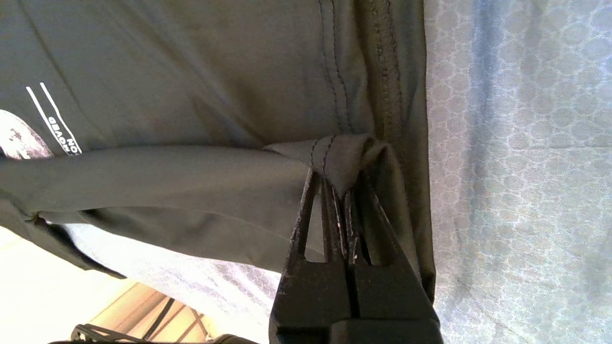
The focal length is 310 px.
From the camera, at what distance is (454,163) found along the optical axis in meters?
0.135

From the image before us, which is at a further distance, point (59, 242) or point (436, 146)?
point (59, 242)

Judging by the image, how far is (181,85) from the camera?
174 mm

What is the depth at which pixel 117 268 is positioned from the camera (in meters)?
0.405

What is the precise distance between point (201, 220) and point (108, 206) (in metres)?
0.102

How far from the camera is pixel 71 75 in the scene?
0.224 meters

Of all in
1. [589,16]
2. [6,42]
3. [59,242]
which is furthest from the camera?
[59,242]

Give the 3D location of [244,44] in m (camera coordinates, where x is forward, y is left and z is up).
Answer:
(0.150, 0.032, 0.063)

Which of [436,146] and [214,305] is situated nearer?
[436,146]

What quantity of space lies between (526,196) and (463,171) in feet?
0.083

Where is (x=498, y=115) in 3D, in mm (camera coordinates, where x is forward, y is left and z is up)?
(118, -73, 22)

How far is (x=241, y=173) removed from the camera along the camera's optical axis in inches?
6.58

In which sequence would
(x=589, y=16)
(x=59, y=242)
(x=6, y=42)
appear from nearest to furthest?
(x=589, y=16) → (x=6, y=42) → (x=59, y=242)

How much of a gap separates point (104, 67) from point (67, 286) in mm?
1502

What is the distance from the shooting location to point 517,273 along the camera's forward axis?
0.462 ft

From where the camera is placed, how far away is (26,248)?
1.147 metres

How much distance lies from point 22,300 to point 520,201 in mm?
1623

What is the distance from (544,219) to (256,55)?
0.479 feet

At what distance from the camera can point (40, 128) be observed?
0.296 m

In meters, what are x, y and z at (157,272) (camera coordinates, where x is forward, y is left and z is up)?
(0.343, 0.171, -0.112)

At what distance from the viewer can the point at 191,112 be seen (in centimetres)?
18.1

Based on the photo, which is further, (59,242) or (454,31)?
(59,242)

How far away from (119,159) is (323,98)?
6.84 inches
